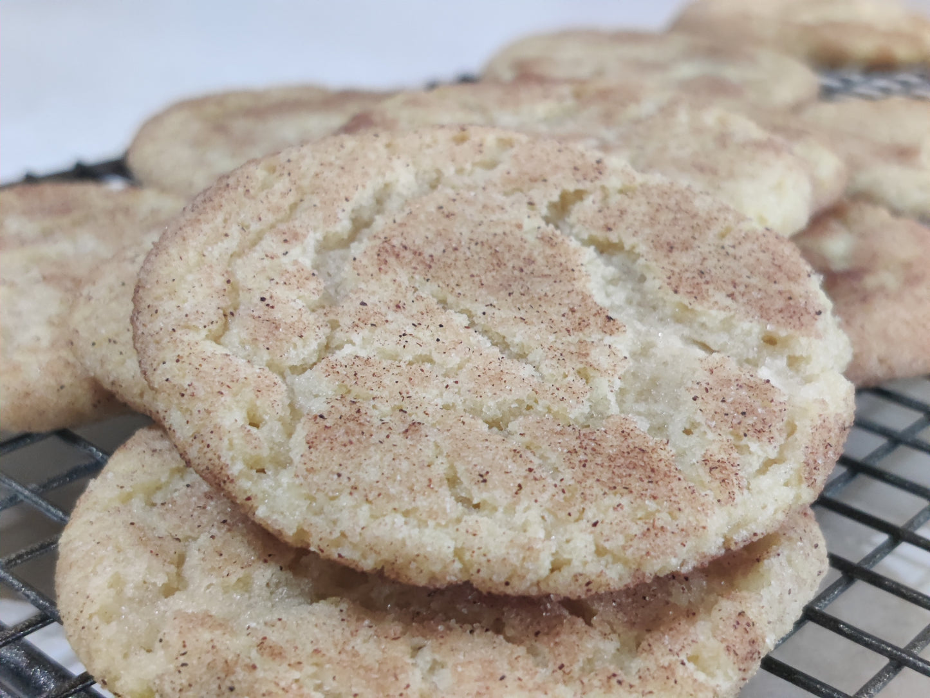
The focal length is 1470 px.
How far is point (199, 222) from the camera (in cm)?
18.6
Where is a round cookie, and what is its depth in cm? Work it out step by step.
Position in the image: (490, 361)
Endpoints: (139, 311), (847, 411)
Size in pixels = √((847 - 139)² + (411 - 311)²) = 715 px
True size ≈ 8.3 cm
Depth = focal length × true size / size in pixels = 1470 × 8.3 / 715 = 17.1 cm
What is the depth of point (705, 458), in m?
0.161
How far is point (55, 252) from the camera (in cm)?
22.3
